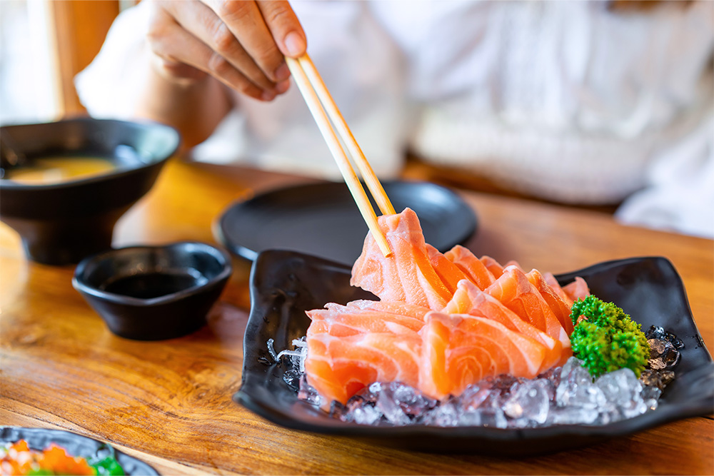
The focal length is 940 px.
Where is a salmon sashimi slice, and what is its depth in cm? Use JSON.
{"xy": [471, 352], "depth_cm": 46.1}
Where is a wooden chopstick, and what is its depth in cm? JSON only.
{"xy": [338, 152], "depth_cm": 53.4}
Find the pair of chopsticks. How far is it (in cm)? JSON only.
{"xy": [343, 131], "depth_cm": 54.2}
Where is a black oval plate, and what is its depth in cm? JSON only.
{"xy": [336, 220], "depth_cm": 73.5}
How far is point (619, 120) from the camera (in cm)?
89.0
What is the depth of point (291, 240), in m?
0.69
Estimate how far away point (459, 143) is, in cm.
93.9
